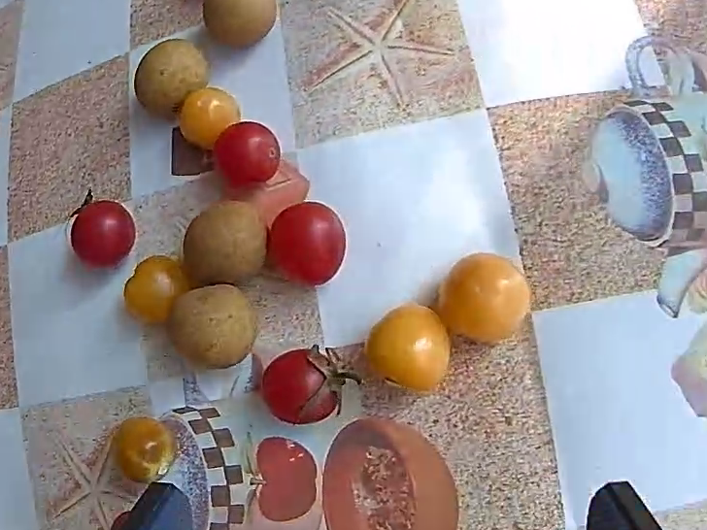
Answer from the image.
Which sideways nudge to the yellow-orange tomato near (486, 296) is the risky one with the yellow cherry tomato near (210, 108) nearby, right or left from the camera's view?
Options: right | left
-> left
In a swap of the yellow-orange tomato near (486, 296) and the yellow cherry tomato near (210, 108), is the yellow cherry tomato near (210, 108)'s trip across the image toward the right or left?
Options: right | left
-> right
